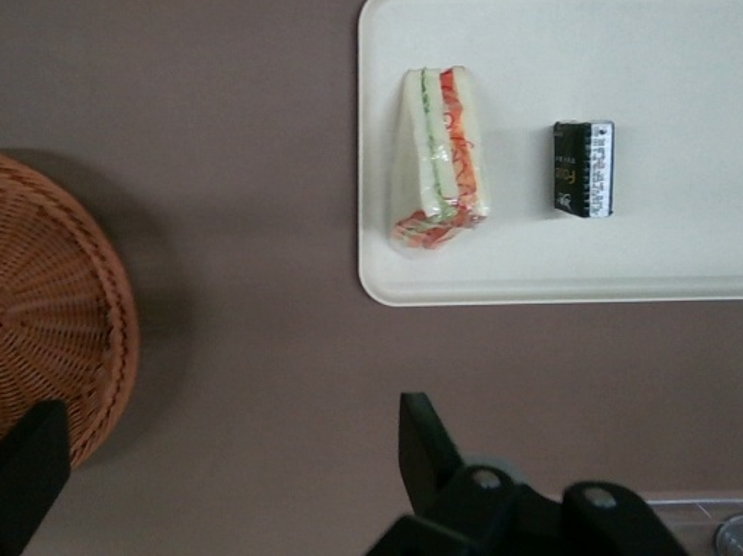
Operator: Determine whether the sandwich or the cream tray is closer to the camera.
Robot: sandwich
Operator: To pick up the small black packet, how wide is it across (cm)? Digits only.
Robot: 4.5
Operator: How far is the small black packet from me, looking through this camera (cm)? Digits only.
Robot: 42.9
Operator: Tell me how long the small black packet is, end to end. (Unit: cm) Digits only.
Robot: 7.3
